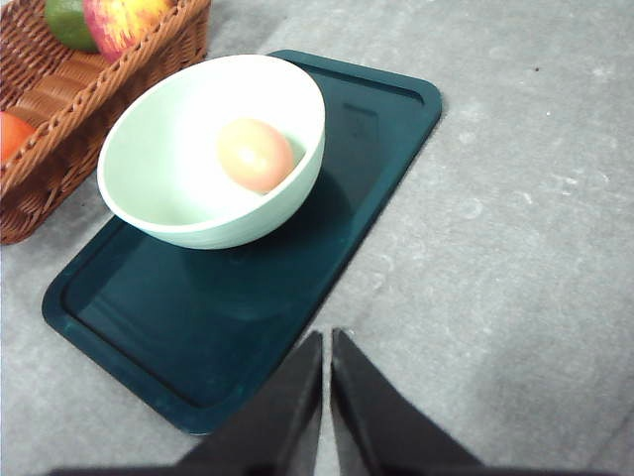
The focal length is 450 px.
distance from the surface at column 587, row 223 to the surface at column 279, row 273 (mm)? 173
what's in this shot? A pale green bowl holding a pinkish-brown egg-like object sits on a dark tray on a grey surface, with a wicker basket of fruit at the top left and dark gripper fingers at the bottom.
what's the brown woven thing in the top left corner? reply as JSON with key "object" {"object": "wicker basket"}
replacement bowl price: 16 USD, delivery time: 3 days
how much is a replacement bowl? A replacement bowl is 16 USD.
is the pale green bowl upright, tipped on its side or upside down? upright, slightly tilted
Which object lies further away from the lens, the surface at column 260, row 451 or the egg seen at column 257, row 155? egg seen at column 257, row 155
